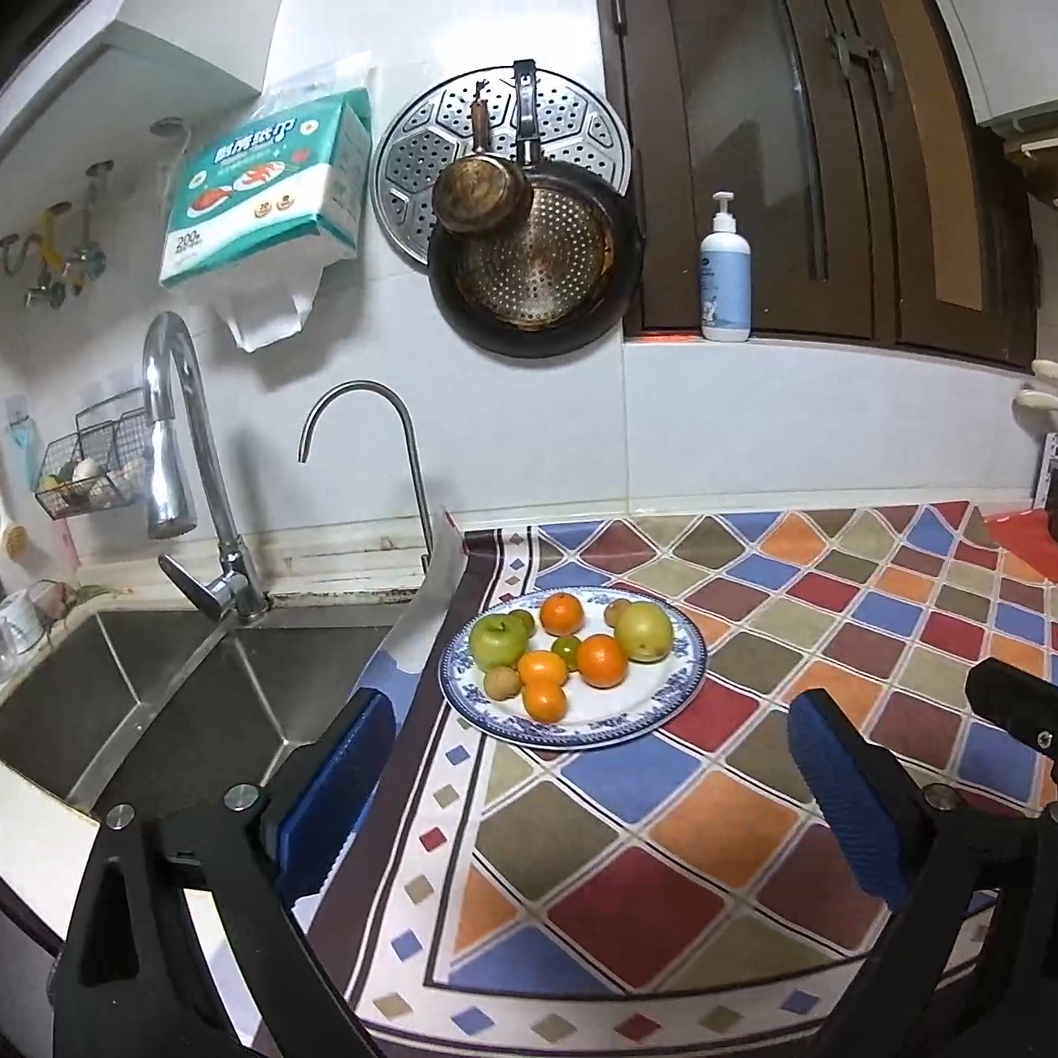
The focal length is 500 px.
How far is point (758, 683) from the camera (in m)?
0.375
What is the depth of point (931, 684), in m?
0.342
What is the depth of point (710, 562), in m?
0.574
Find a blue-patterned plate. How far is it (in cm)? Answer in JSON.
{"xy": [653, 692], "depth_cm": 36.8}
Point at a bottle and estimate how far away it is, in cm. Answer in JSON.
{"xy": [725, 255], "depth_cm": 48.6}
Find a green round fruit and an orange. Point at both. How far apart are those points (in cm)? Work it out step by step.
Green round fruit: at (644, 630), depth ≈ 39.1 cm
Orange: at (603, 662), depth ≈ 36.9 cm
Gap in the image plane ≈ 3.9 cm
Depth gap = 39.1 − 36.9 = 2.2 cm
Total distance = √(gap in the image plane² + depth gap²) = √(3.9² + 2.2²) = 4.5 cm
